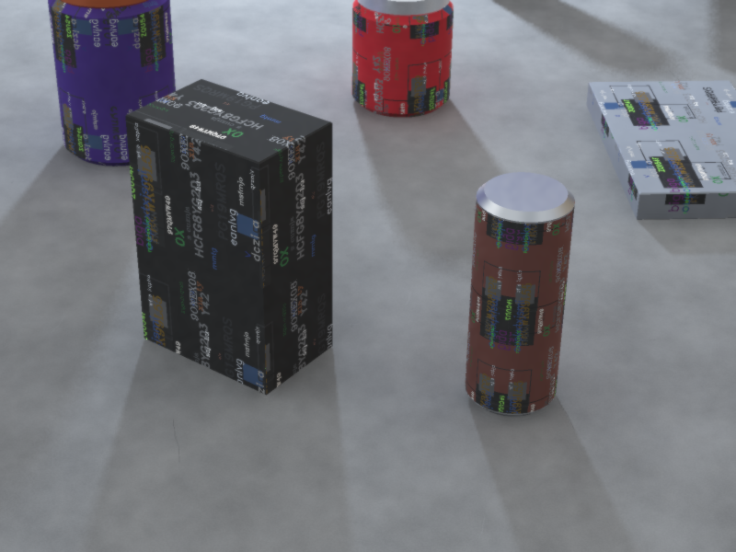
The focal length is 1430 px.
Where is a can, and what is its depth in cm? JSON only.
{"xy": [518, 292], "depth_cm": 77.0}
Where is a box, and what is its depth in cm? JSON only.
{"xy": [670, 145], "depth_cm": 107.0}
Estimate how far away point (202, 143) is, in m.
0.773
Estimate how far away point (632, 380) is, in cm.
85.0
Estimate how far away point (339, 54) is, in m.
1.266
